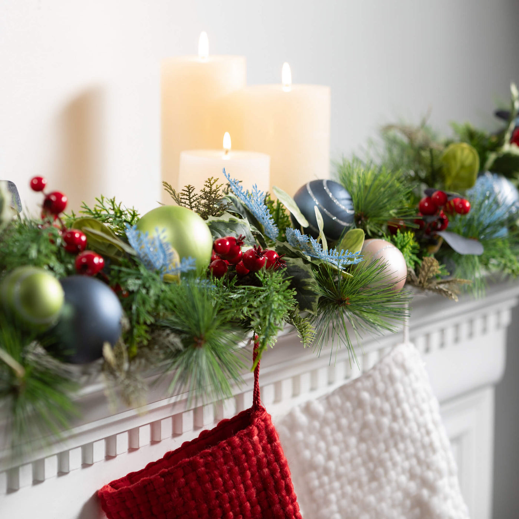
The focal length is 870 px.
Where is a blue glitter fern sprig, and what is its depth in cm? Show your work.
Location: (318, 250)
Edges: (285, 233), (359, 263)
Span in the image = sqrt((359 - 285)^2 + (263 - 233)^2) = 80 px
Physical span: about 6.6 cm
Distance = focal length * physical span / span in the image = 870 * 6.6 / 80 = 71.8 cm
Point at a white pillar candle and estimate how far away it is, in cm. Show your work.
Location: (195, 102)
Edges: (164, 201), (206, 34)
Span in the image = sqrt((206 - 164)^2 + (201 - 34)^2) = 172 px
Physical span: about 16.8 cm
Distance = focal length * physical span / span in the image = 870 * 16.8 / 172 = 85.0 cm
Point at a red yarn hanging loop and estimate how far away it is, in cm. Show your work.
Location: (256, 377)
Edges: (255, 335), (255, 409)
Span in the image = 409 - 335 = 74 px
Physical span: about 6.3 cm
Distance = focal length * physical span / span in the image = 870 * 6.3 / 74 = 74.1 cm
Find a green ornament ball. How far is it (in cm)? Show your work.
Location: (180, 232)
Edges: (149, 211), (211, 253)
Span in the image = sqrt((211 - 149)^2 + (253 - 211)^2) = 75 px
Physical span: about 5.5 cm
Distance = focal length * physical span / span in the image = 870 * 5.5 / 75 = 63.8 cm
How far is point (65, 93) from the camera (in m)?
0.832
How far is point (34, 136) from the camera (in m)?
0.817
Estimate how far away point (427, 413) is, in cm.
85.6
